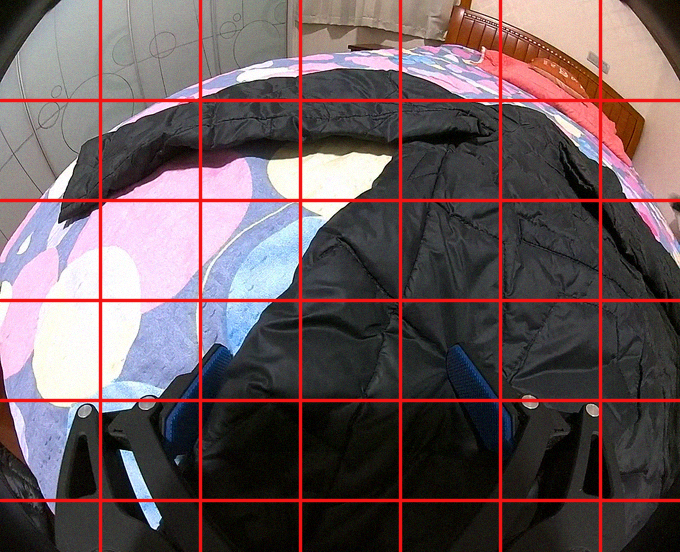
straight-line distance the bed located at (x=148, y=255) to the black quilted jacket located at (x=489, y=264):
17.6 cm
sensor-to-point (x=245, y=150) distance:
17.4 cm
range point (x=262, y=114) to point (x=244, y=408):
19.4 cm
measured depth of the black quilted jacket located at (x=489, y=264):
10.3 cm
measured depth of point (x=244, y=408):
7.2 cm
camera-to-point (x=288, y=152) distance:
17.4 cm
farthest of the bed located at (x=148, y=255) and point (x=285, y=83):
point (x=285, y=83)
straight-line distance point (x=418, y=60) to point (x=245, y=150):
77.8 cm
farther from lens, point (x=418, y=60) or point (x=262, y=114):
point (x=418, y=60)
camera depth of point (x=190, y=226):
13.3 cm
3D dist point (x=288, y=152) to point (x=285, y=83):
11.0 cm
